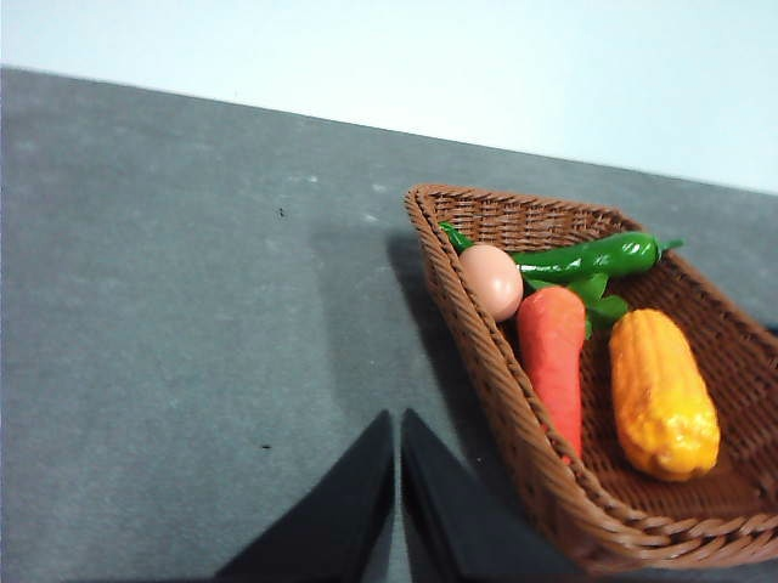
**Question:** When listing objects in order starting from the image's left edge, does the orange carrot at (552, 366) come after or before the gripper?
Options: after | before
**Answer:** after

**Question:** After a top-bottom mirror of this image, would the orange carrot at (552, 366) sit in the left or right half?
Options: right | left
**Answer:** right

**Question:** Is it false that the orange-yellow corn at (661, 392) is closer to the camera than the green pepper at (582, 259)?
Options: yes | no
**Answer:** no

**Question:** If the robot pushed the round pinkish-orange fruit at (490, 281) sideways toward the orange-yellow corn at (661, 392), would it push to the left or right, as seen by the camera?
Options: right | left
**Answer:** right

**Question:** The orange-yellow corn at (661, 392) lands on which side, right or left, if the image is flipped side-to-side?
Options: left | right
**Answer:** left

